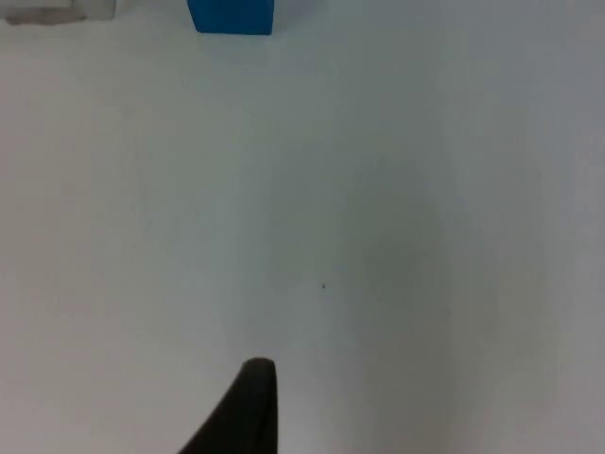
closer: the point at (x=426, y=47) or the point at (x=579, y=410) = point at (x=579, y=410)
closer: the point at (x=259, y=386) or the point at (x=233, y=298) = point at (x=259, y=386)
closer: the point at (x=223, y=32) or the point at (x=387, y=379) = point at (x=387, y=379)
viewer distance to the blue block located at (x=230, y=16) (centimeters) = 36.6
